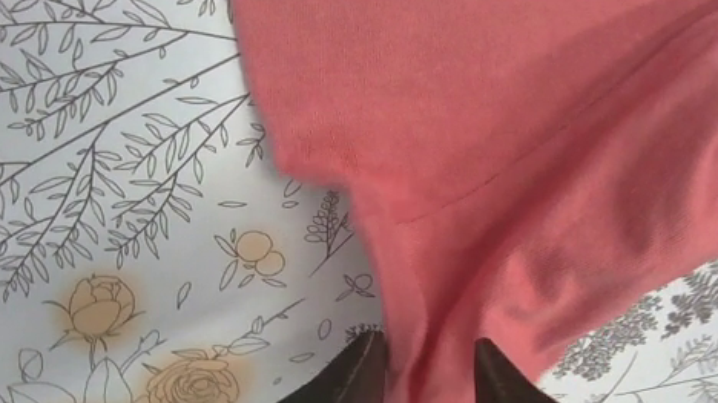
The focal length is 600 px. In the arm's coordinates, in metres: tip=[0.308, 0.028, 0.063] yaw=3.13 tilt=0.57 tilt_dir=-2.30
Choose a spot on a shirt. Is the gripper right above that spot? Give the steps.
Shirt: at (565, 104)
Where the gripper would land: (400, 316)
Error right in the picture ~ 0.065 m
Error up in the picture ~ 0.048 m
Picture right, in the arm's axes = (cos(yaw), sin(yaw)) = (cos(3.13), sin(3.13)) = (-1.000, 0.012)
Picture up, in the arm's axes = (-sin(yaw), cos(yaw)) = (-0.012, -1.000)
Move = error right * picture right + error up * picture up = 0.065 * (-1.000, 0.012) + 0.048 * (-0.012, -1.000) = (-0.066, -0.047) m
New position = tip + move = (0.308, 0.028) + (-0.066, -0.047) = (0.242, -0.019) m
Length of the move = sqrt((-0.066)**2 + (-0.047)**2) = 0.081 m
Lined up (within 0.02 m)? 0.081 >= 0.02, so no
